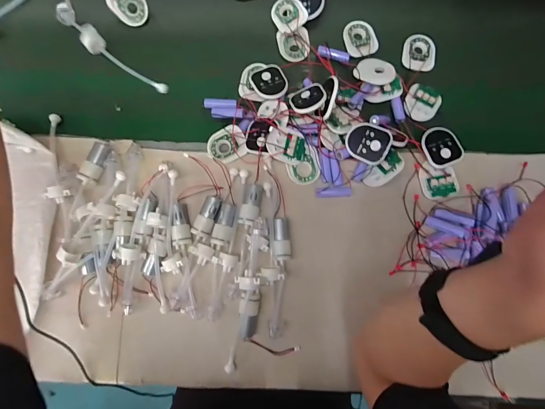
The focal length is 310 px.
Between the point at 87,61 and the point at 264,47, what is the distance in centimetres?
32.0

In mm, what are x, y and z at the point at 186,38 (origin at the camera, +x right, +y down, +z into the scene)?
(-166, -320, 600)

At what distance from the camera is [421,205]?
17.67 inches

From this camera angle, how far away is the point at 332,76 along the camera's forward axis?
429mm

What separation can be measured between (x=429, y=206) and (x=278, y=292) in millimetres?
250

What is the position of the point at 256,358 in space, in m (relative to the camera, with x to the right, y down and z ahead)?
(-0.022, 0.216, 0.424)

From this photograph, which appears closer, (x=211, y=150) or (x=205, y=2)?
(x=211, y=150)

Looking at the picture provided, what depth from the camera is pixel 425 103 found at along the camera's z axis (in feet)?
1.574

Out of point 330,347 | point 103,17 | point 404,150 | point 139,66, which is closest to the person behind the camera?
point 330,347

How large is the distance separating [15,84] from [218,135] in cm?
33.7

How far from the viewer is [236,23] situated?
1.988 ft

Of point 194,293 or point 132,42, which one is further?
point 132,42

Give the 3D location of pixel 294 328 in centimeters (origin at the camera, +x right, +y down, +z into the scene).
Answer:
(3.1, 17.3, 42.8)

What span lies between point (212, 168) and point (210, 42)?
1.062 ft

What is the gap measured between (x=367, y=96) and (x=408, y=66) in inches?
3.47

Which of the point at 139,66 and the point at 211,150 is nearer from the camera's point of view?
the point at 211,150

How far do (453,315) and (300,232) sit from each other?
22.6cm

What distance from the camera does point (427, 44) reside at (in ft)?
1.643

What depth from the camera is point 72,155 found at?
451 mm

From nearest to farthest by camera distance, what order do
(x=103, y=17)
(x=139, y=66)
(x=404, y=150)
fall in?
(x=404, y=150)
(x=103, y=17)
(x=139, y=66)

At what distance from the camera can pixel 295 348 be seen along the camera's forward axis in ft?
1.386

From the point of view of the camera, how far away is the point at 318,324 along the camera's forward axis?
0.431 meters

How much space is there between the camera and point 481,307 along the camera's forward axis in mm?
227
